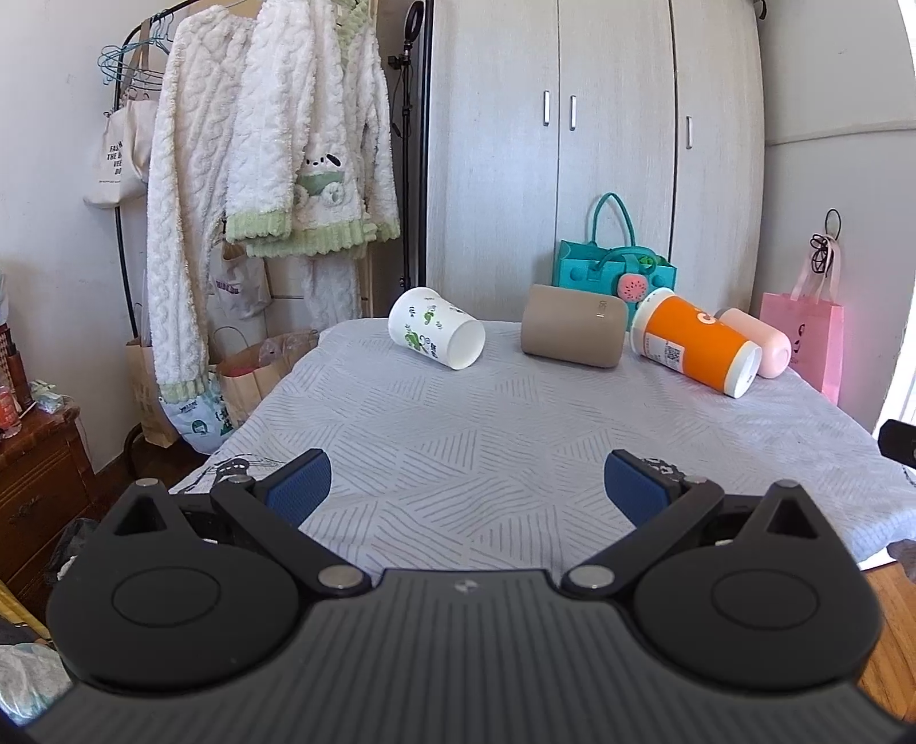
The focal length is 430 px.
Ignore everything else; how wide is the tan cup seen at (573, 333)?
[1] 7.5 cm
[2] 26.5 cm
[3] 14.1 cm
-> [1] 7.5 cm
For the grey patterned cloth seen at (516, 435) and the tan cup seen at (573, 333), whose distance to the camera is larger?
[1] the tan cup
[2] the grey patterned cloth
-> [1] the tan cup
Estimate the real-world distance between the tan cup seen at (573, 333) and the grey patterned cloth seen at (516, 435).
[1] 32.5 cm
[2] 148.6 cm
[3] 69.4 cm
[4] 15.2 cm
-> [4] 15.2 cm
